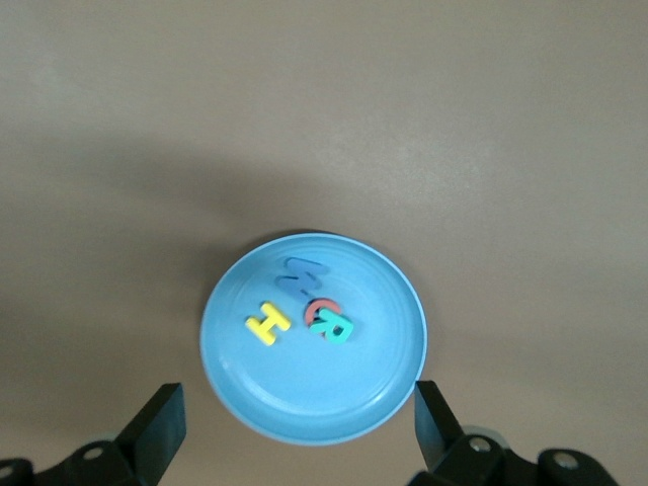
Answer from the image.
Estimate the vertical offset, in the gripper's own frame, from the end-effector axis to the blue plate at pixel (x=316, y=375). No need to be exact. down by 9 centimetres
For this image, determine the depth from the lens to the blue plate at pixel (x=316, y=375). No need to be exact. 37 centimetres
